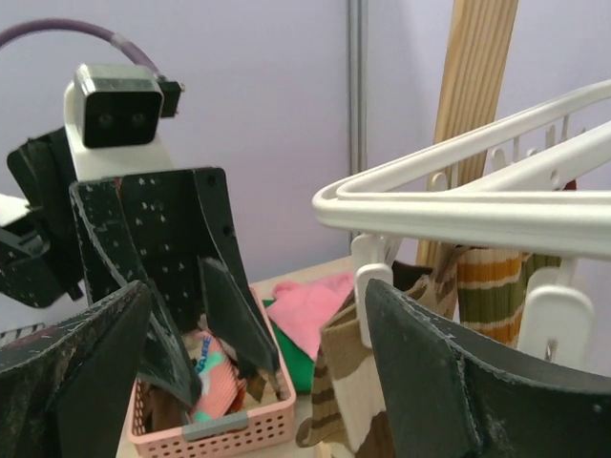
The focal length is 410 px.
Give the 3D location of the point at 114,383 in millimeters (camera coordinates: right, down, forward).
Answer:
(-51, 41, 106)

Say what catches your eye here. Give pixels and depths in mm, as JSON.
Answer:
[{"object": "banded sock", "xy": [490, 286], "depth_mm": 334}]

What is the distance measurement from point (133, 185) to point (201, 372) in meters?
0.44

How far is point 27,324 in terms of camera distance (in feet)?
2.59

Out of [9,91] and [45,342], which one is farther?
[9,91]

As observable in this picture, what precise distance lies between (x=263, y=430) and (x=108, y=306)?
0.48 meters

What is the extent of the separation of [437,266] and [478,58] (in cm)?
17.8

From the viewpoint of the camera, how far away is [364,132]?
0.92 m

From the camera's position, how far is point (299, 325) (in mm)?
712

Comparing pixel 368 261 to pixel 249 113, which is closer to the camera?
pixel 368 261

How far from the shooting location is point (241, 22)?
74.9 centimetres

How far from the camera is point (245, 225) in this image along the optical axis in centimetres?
90.7

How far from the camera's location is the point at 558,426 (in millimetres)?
55

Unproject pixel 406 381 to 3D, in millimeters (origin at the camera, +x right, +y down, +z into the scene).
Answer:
(26, 40, 109)

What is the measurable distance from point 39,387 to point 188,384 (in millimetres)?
110

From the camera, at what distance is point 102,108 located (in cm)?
20.7

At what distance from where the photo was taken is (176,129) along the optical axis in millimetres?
769
